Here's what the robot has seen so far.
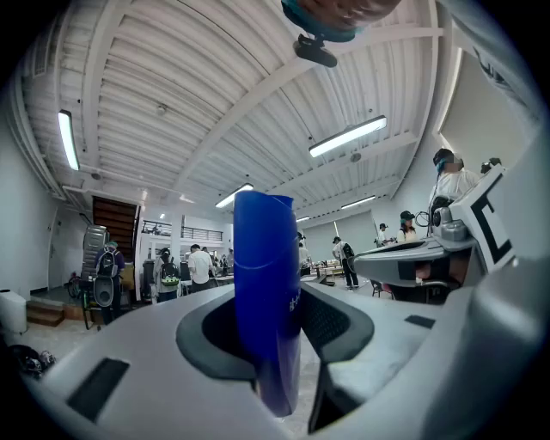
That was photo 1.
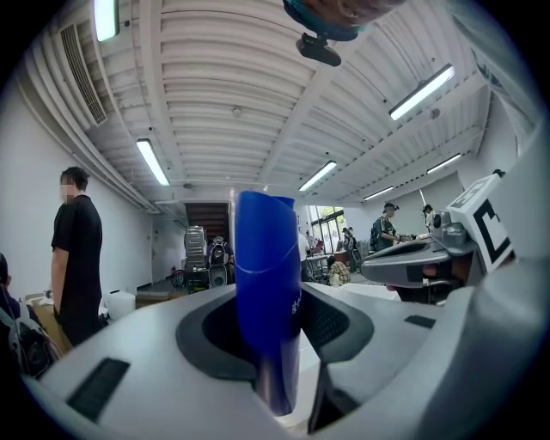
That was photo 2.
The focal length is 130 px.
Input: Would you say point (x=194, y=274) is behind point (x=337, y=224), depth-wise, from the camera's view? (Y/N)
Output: N
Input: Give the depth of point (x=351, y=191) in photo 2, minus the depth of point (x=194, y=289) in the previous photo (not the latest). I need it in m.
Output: 2.39
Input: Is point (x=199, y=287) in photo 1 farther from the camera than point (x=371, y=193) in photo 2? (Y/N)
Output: N
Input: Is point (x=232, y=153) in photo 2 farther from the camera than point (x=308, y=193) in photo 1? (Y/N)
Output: N
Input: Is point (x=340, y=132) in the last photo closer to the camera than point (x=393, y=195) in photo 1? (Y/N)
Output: Y
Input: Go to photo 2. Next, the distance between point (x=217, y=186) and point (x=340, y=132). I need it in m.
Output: 3.14
